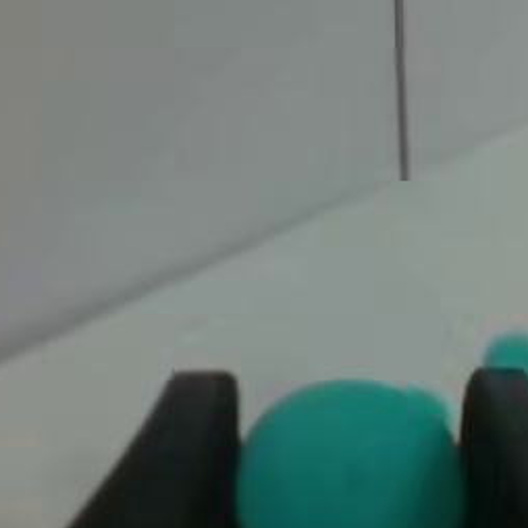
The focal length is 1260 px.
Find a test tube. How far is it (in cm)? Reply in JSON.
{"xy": [350, 491], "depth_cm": 10.4}
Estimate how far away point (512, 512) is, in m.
0.092
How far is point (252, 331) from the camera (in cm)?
58.2
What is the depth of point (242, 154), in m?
0.587
